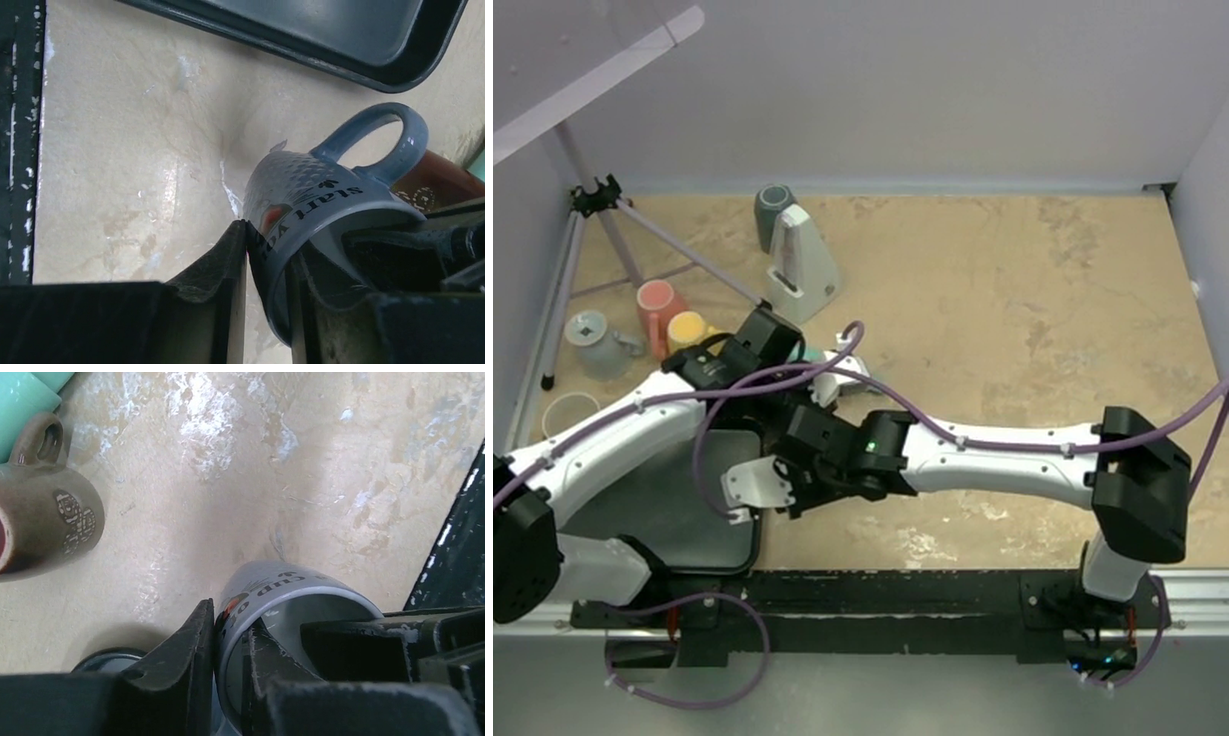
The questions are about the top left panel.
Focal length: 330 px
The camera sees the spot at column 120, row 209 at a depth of 21.7 centimetres.
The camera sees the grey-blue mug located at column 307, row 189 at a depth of 12.0 centimetres.
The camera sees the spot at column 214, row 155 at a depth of 22.0 centimetres.
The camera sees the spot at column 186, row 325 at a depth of 3.8 centimetres.
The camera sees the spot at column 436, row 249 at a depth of 9.7 centimetres.
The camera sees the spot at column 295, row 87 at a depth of 21.6 centimetres.
